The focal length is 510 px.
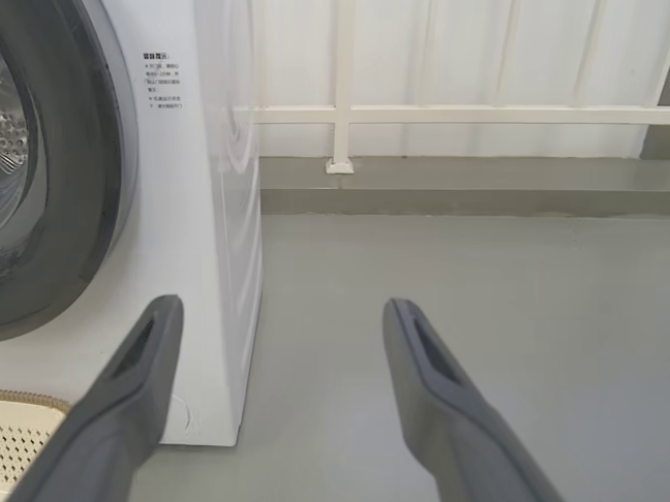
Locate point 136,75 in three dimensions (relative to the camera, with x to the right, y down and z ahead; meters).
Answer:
(-0.162, -0.144, 0.394)

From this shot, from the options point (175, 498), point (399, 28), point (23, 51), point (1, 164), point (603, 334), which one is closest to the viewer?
point (23, 51)

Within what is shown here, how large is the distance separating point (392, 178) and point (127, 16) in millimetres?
1001

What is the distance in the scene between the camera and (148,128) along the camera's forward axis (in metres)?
0.42

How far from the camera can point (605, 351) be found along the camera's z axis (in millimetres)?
847

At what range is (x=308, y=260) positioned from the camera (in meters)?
1.07

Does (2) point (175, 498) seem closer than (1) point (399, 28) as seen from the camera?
Yes

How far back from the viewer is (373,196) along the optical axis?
129.6cm

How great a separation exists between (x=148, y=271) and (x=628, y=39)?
127.9cm

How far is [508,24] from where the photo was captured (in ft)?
3.92

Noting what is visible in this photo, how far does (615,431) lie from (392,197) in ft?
2.41

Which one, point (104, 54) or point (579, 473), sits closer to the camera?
point (104, 54)

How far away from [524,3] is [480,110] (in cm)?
25.1

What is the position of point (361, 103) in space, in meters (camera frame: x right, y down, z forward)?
(0.064, -0.369, 1.278)

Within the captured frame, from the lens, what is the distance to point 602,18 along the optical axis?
1.19m

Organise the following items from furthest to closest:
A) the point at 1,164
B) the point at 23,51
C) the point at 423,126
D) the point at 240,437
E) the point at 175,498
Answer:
the point at 423,126 > the point at 240,437 > the point at 175,498 > the point at 1,164 > the point at 23,51

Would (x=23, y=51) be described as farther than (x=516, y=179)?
No

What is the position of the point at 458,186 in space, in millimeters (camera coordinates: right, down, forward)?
(301, -161, 1303)

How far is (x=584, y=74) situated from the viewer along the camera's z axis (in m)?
1.25

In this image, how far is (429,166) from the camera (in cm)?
139.2

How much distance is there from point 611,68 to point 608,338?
74.8 cm

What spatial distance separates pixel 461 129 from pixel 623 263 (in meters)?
0.53

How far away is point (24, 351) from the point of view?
0.53 metres
